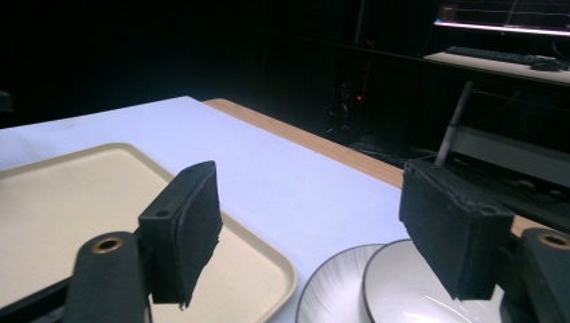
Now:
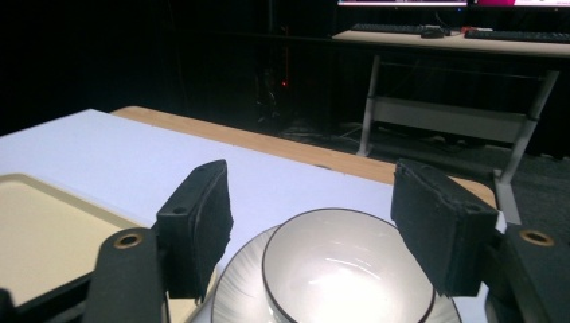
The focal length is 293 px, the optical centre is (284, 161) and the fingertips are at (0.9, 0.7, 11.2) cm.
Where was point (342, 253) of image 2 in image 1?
[435, 293]
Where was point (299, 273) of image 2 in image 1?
[393, 302]
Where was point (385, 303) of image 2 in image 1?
out of view
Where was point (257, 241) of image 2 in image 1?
[342, 256]
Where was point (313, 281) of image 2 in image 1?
[409, 314]
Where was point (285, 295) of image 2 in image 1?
[379, 318]
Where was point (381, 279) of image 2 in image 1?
out of view
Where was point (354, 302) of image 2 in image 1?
out of view
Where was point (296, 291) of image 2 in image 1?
[390, 317]
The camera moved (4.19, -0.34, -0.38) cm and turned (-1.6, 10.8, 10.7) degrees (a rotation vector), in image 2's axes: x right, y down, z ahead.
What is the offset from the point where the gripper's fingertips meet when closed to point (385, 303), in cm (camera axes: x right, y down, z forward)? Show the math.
In image 1: out of view, so can't triangulate
Depth by eye: about 23.0 cm
Right of the camera = (x - centre x) * depth / focal length = (385 - 284) * 23.0 / 293 = 7.9 cm
Down from the camera = (y - centre y) * depth / focal length = (303 - 161) * 23.0 / 293 = 11.1 cm
Offset = (right, down, depth) - fingertips = (7.9, 11.1, 23.0) - (0.9, 0.7, 11.2) = (7.0, 10.4, 11.8) cm
Is that point where the fingertips would close? no
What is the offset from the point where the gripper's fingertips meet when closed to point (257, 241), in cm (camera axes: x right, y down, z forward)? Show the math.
In image 1: (342, 256)
Lens distortion: small
With the camera's turn undone = (342, 256) rotated by (1.6, -10.8, -10.7) degrees = (301, 238)
Parallax in x = 301 - 257 = 44 px
Pixels from centre = 301 - 284 = 17 px
Depth = (focal length * move right - pixels from centre * move ahead) / parallax = (293 * 4.19 - 17 * (-0.38)) / 44 = (1227.67 - (-6.46)) / 44 = 1234.13 / 44 = 28.0 cm
Right of the camera = (x - centre x) * depth / focal length = (257 - 284) * 28.0 / 293 = -2.6 cm
Down from the camera = (y - centre y) * depth / focal length = (241 - 161) * 28.0 / 293 = 7.6 cm
Offset = (right, down, depth) - fingertips = (-2.6, 7.6, 28.0) - (0.9, 0.7, 11.2) = (-3.5, 6.9, 16.8) cm
Is that point where the fingertips would close? no
